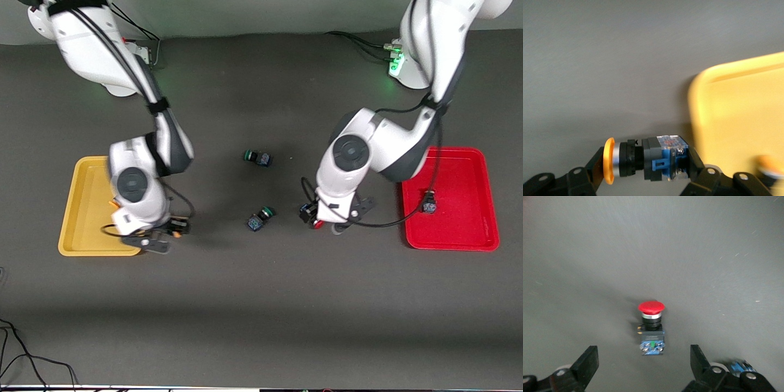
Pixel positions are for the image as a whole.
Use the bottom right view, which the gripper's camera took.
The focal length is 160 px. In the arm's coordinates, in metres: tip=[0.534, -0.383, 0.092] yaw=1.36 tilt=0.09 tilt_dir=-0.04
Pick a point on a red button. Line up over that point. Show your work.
Red button: pixel (651, 329)
Where the gripper would land: (646, 330)
Gap right in the picture ≈ 0.007 m
Gap up in the picture ≈ 0.000 m
Picture right, in the arm's axes = (cos(yaw), sin(yaw)) = (cos(1.36), sin(1.36)) = (0.209, 0.978)
Picture up, in the arm's axes = (-sin(yaw), cos(yaw)) = (-0.978, 0.209)
Move = gap right · picture right + gap up · picture up = 0.007 · (0.209, 0.978) + 0.000 · (-0.978, 0.209) = (0.001, 0.007) m
Goal = tip + move = (0.534, -0.383) + (0.001, 0.007) = (0.535, -0.376) m
Distance to move = √(0.001² + 0.007²) = 0.007 m
Lined up before the move (within 0.02 m)? 0.007 < 0.02, so yes
